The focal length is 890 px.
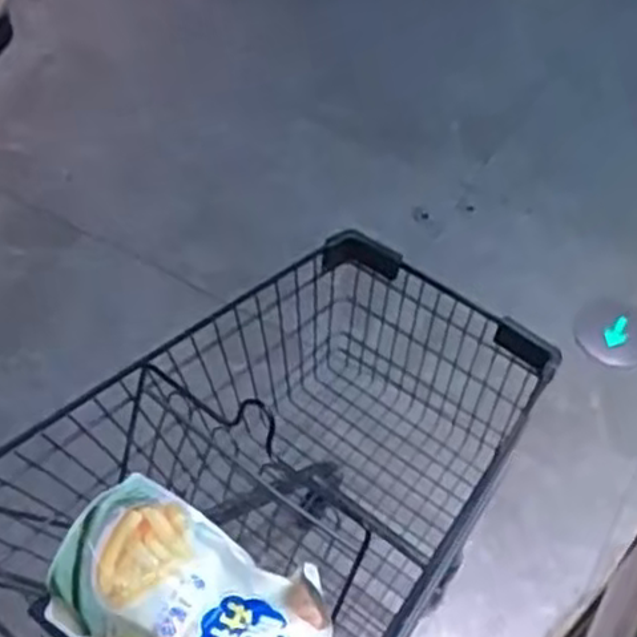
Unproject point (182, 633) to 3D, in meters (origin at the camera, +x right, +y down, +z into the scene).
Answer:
(-0.123, 0.286, 0.790)

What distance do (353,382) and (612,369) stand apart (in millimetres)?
881

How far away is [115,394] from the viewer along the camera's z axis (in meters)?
0.91

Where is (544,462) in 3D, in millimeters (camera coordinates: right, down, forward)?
(461, 293, 1806)

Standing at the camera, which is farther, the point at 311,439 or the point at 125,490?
the point at 311,439

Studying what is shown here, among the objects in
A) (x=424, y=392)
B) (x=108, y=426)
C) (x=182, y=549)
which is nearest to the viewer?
(x=182, y=549)

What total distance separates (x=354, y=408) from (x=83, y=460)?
444 mm

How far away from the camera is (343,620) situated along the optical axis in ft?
3.63

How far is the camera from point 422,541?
1.17 metres

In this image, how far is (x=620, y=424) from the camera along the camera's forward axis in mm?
1864

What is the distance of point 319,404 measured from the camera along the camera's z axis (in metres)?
1.28

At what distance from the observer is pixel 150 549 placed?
0.83 m

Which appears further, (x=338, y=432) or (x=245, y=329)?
(x=338, y=432)

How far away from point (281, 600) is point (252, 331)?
365 mm

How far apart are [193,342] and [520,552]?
898 mm

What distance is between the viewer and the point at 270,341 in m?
1.13

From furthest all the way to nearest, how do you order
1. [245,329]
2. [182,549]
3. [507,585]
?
[507,585]
[245,329]
[182,549]

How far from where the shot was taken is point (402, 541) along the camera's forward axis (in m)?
1.17

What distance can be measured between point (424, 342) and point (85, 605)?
534 mm

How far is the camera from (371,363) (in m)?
1.23

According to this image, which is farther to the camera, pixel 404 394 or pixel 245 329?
pixel 404 394

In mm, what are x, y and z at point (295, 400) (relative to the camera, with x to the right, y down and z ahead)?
(-32, 118, 1256)

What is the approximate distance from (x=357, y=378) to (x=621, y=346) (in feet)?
2.97
